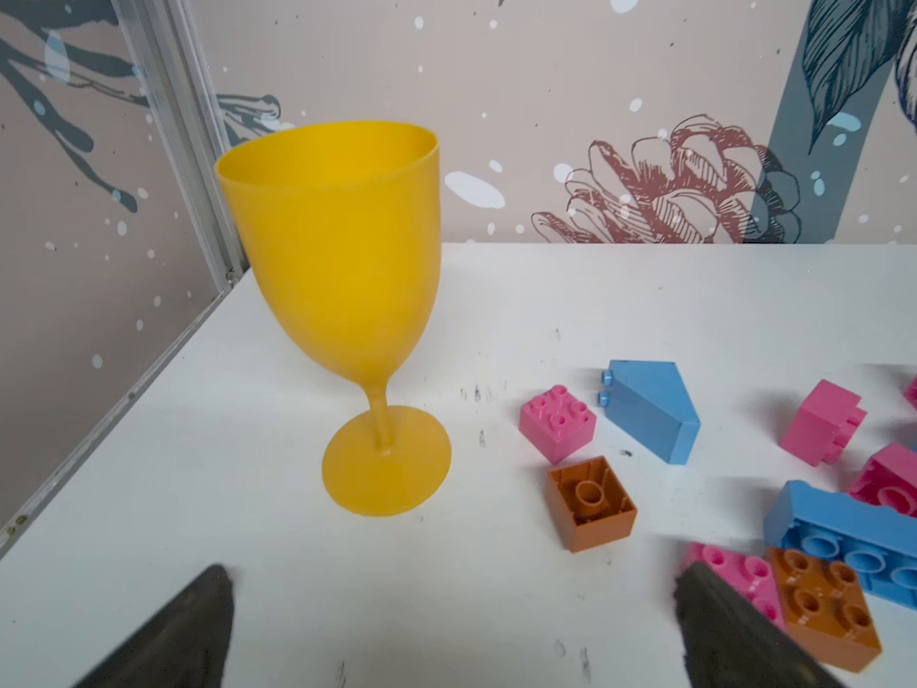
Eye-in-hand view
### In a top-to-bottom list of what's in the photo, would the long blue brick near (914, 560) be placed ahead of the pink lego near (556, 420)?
no

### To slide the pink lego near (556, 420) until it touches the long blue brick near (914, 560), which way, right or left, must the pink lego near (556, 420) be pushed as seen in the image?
right

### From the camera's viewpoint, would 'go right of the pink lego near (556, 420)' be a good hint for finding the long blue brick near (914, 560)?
yes

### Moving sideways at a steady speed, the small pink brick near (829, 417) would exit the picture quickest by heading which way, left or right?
right

